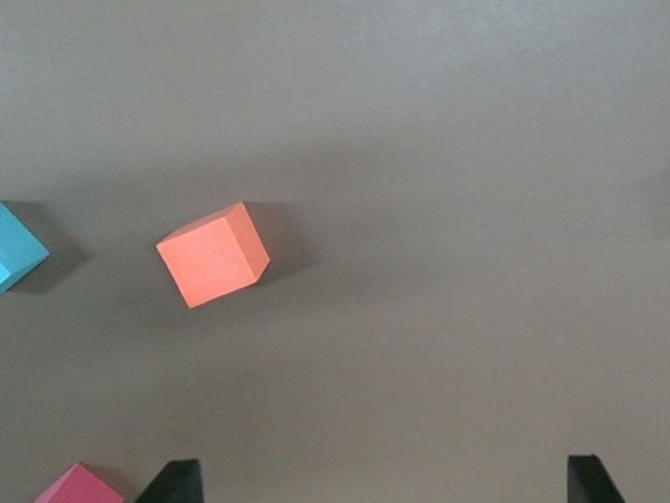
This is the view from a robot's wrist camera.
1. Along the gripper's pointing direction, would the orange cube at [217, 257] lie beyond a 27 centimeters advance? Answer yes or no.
yes
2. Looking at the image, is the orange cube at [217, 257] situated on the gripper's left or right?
That's left.
